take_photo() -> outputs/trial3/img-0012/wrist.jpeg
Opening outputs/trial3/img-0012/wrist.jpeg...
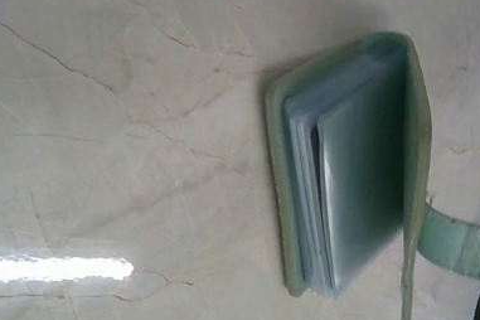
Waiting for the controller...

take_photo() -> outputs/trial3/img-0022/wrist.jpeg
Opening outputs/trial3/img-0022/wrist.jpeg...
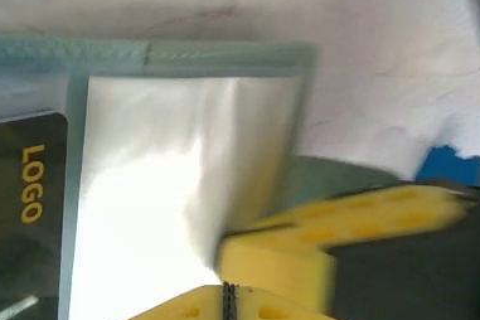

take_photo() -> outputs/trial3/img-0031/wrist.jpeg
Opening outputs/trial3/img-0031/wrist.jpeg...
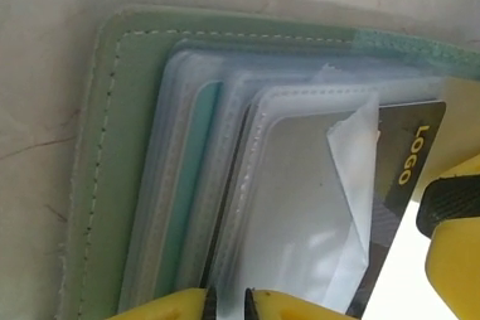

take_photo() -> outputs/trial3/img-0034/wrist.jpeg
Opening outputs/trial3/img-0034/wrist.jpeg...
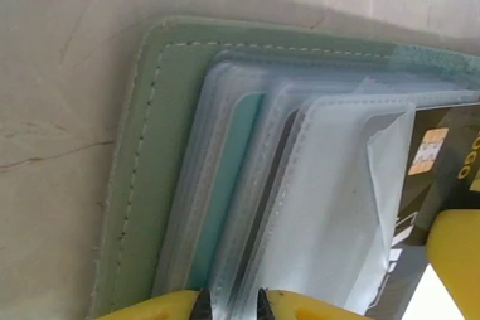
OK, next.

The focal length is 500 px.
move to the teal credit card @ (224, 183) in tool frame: 0.1 centimeters left, then 2.8 centimeters up, then 0.3 centimeters forward
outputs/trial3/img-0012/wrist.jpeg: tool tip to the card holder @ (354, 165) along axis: 10.1 centimeters
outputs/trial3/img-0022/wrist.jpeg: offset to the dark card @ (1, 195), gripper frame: 4.0 centimeters left, then 2.4 centimeters up, then 0.4 centimeters forward
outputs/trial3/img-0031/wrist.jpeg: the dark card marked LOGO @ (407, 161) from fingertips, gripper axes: 4.0 centimeters right, then 1.6 centimeters up, then 2.9 centimeters forward
